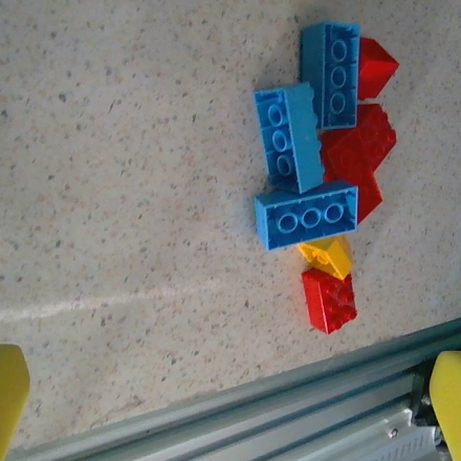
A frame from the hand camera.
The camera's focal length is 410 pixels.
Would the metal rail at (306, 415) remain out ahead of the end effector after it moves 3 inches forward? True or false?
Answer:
True
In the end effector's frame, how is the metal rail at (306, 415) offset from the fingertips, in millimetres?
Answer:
Right 68 millimetres, then down 234 millimetres, then forward 168 millimetres
